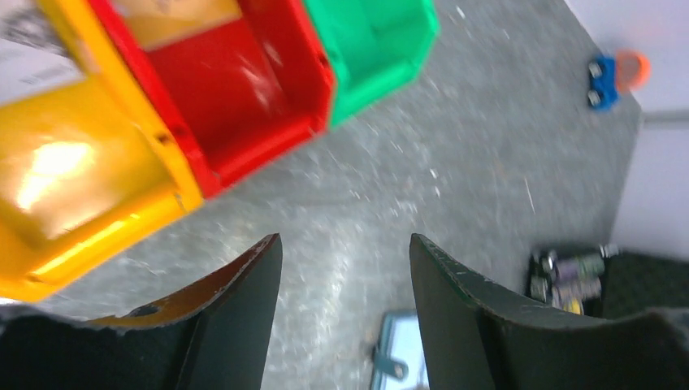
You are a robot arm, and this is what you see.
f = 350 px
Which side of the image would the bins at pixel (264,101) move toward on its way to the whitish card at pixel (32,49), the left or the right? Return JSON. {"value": "left"}
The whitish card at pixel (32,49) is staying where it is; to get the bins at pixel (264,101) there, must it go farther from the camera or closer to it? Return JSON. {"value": "closer"}
